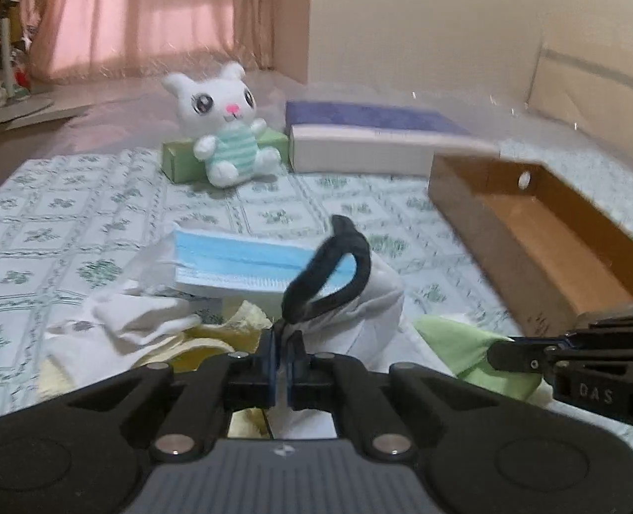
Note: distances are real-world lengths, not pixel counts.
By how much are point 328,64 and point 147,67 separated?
105.4 cm

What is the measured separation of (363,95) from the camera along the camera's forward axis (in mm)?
1136

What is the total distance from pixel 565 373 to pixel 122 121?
0.938m

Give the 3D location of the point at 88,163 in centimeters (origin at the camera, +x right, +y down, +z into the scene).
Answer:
(-39.0, -16.2, 53.9)

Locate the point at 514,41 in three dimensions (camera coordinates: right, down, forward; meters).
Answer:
(0.998, -1.032, 1.401)

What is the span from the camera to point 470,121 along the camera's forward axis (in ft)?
3.219

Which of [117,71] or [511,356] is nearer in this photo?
[511,356]

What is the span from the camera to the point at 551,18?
4.395 ft

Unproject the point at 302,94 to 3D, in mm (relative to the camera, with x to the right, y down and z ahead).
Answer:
(-37, -505, 1081)

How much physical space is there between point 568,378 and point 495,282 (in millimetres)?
225

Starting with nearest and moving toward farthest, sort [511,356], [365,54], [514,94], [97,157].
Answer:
[511,356], [97,157], [365,54], [514,94]

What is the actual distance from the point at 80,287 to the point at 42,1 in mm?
2062

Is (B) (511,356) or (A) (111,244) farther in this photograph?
(A) (111,244)

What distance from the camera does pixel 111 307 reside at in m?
0.209

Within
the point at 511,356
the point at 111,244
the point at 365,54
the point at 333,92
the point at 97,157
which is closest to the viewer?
the point at 511,356

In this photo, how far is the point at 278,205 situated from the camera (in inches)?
18.23

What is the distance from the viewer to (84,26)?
140.8cm

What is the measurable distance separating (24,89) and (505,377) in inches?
82.36

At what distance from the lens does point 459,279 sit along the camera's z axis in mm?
361

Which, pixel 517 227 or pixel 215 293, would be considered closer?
pixel 215 293

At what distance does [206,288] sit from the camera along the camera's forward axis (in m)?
0.211

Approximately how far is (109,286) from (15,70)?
1888 mm

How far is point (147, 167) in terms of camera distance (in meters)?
0.532
